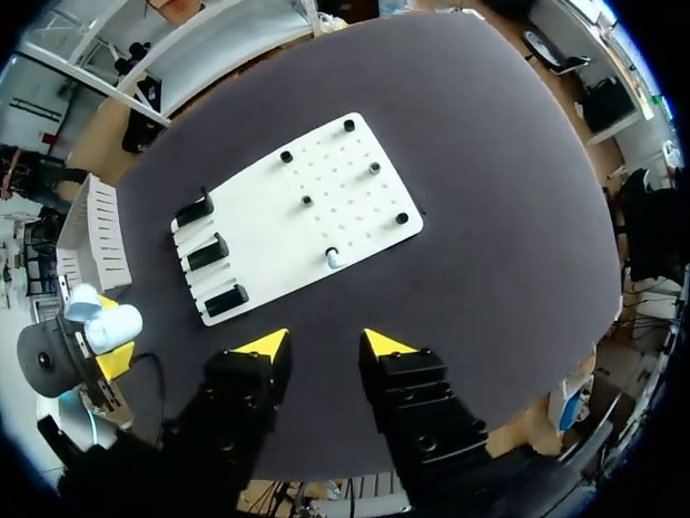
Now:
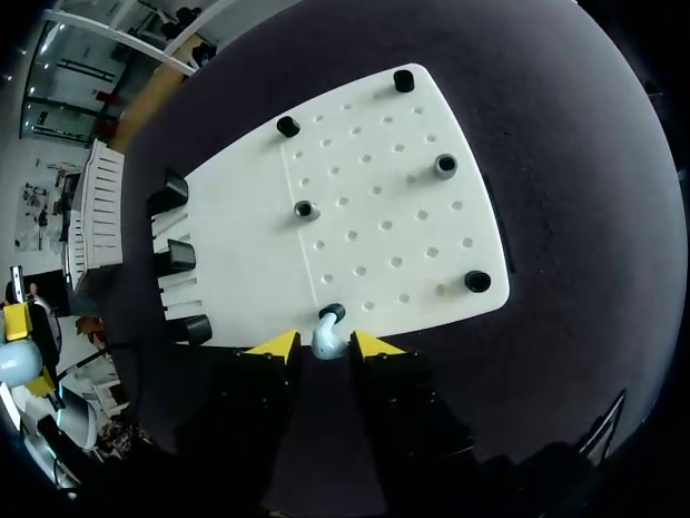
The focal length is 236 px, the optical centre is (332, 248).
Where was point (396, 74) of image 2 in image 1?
[345, 122]
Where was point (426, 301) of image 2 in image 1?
[379, 234]
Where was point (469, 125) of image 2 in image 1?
[386, 143]
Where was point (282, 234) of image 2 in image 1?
[291, 218]
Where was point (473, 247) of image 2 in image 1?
[396, 203]
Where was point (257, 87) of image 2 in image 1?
[252, 129]
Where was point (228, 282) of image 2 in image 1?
[258, 256]
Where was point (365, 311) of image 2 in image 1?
[348, 248]
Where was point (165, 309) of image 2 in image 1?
[195, 300]
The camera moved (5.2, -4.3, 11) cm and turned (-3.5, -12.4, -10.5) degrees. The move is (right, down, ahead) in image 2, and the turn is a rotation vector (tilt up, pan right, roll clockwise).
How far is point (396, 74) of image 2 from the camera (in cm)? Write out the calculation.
Match in image 1: (345, 122)
Lens distortion: too large to triangulate
Depth: about 10.8 cm
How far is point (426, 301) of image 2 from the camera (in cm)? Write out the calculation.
Match in image 1: (379, 234)
Lens distortion: too large to triangulate
Depth: about 11.7 cm
